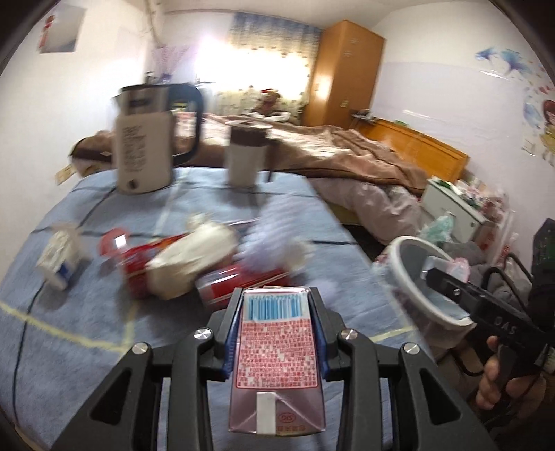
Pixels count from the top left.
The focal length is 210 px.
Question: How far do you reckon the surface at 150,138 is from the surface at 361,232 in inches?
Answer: 42.9 in

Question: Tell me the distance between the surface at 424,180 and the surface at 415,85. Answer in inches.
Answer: 44.5 in

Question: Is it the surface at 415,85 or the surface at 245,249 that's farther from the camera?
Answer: the surface at 415,85

